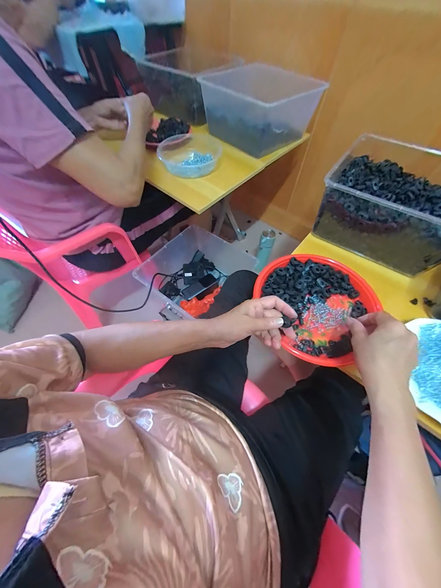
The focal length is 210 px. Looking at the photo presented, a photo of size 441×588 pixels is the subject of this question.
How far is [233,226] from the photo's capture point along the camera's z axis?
115.0cm

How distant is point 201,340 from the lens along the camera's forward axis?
1.065 feet

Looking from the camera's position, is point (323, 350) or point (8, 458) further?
point (323, 350)

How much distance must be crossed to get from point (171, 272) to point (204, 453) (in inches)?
23.84

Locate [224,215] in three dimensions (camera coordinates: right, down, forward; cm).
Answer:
(1.9, -34.8, 91.2)

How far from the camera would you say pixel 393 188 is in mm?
479

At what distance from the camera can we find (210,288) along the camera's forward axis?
2.396 feet

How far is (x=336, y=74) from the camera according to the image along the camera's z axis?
71.9 centimetres

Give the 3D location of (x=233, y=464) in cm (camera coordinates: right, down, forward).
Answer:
(1.7, 23.1, 27.9)

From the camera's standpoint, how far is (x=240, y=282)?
58.9 centimetres

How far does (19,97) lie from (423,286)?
0.816 meters

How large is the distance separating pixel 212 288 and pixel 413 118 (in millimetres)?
911

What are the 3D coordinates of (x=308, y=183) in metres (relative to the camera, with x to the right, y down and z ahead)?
(0.457, -0.575, 1.071)

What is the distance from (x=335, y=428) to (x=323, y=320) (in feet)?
0.663

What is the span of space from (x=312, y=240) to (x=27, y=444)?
0.613 m

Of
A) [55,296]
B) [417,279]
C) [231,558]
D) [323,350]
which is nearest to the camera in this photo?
[231,558]

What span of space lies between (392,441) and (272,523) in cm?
18.0

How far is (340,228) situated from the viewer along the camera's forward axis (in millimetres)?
489

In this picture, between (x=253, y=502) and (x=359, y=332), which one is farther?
(x=359, y=332)

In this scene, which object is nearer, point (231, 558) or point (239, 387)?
point (231, 558)

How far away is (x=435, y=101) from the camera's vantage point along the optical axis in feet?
2.197

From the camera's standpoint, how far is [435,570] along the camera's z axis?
166 millimetres

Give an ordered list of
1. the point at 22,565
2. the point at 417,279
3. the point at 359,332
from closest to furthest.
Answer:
the point at 22,565 < the point at 359,332 < the point at 417,279
